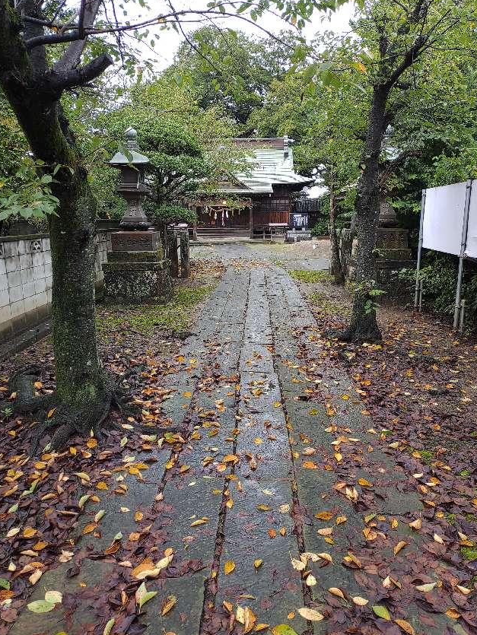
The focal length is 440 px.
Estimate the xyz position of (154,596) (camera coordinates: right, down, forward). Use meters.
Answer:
(-0.42, 1.40, 2.20)

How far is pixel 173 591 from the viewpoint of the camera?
2233mm

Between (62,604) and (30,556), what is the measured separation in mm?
482

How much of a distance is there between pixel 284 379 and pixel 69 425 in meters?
2.42

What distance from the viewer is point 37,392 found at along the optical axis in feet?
14.6

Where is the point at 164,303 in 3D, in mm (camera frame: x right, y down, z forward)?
(-1503, -296, 8885)

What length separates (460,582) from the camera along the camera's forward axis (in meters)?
2.30

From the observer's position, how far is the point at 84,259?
11.9ft

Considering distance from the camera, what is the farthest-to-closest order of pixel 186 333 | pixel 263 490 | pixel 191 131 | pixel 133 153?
pixel 191 131 > pixel 133 153 > pixel 186 333 > pixel 263 490

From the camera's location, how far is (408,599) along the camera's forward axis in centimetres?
219

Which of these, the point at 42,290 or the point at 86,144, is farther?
the point at 86,144

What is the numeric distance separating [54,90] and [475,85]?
7.10 m

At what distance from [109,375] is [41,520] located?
1.70m

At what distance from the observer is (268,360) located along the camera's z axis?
5682mm

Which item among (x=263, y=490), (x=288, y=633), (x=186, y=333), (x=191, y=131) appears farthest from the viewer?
(x=191, y=131)

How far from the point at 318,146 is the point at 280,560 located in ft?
33.4

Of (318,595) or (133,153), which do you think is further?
(133,153)

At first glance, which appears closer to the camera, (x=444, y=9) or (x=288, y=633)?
(x=288, y=633)

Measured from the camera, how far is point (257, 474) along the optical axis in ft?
10.7

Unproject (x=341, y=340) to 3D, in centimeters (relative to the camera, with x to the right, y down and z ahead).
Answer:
(154, 34, 649)

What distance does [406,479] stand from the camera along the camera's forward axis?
10.6 feet

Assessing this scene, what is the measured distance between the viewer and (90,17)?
3.52 meters

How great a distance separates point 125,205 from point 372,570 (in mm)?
11298
